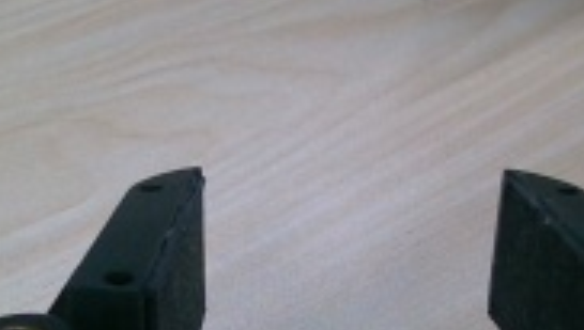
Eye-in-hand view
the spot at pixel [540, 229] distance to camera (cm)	9
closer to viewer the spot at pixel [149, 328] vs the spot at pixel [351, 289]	spot at pixel [149, 328]
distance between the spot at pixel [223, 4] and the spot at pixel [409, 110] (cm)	6
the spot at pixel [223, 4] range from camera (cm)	21
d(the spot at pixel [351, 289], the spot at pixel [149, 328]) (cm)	8
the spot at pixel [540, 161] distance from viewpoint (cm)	17
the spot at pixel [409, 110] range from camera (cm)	18
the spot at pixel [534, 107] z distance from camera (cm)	18
